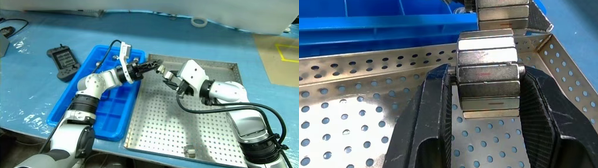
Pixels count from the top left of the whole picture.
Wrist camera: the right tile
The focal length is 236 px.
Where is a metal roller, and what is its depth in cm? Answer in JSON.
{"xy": [487, 77], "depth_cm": 8.2}
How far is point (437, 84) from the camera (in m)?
0.083
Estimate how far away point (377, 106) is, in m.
0.221
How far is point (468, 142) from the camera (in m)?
0.226
